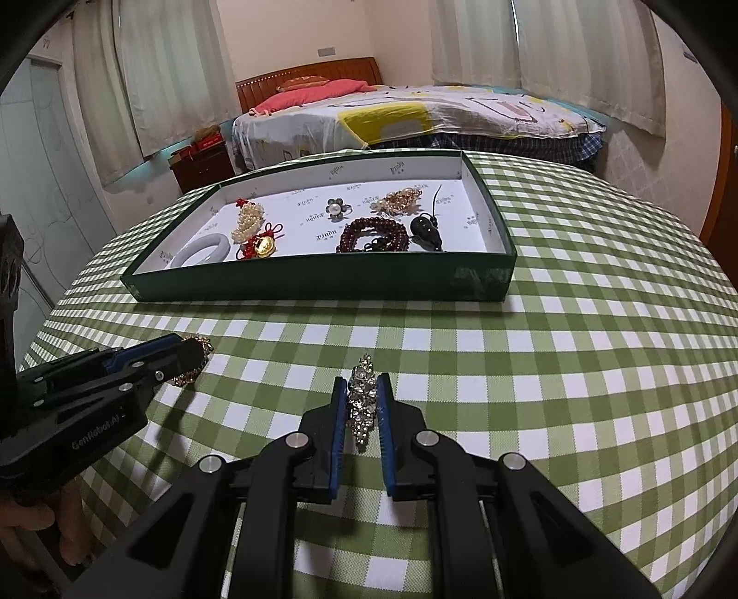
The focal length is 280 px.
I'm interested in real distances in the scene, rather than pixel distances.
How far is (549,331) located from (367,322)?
0.345 feet

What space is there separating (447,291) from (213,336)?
0.151m

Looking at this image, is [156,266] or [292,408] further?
[156,266]

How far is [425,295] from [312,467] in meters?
0.117

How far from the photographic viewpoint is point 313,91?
5.127 feet

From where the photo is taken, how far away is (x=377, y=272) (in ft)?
0.497

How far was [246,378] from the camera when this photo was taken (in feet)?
0.474

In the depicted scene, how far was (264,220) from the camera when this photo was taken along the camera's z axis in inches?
10.92

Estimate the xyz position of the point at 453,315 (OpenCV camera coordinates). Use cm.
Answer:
(5.2, 0.0, 15.2)

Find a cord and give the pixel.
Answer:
(425, 228)

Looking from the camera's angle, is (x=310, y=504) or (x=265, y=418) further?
(x=265, y=418)

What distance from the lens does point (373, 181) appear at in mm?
302

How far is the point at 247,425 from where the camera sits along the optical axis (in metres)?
0.125

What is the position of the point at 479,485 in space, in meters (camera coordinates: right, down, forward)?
(0.032, 0.045, 0.060)

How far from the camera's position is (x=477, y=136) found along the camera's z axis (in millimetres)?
584

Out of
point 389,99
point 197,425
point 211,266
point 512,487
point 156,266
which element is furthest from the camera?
point 389,99

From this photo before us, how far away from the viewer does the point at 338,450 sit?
0.244 ft

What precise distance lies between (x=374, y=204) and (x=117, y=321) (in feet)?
0.944
